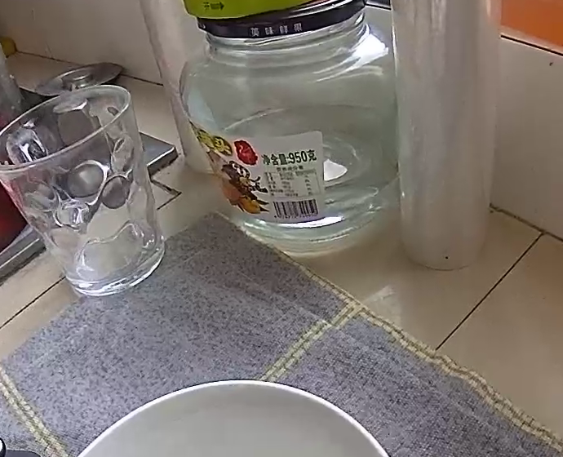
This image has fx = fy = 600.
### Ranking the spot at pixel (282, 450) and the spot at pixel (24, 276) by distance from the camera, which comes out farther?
the spot at pixel (24, 276)

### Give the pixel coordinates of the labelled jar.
(292, 128)

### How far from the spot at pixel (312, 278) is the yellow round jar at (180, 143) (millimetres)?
The camera can't see the yellow round jar from here.

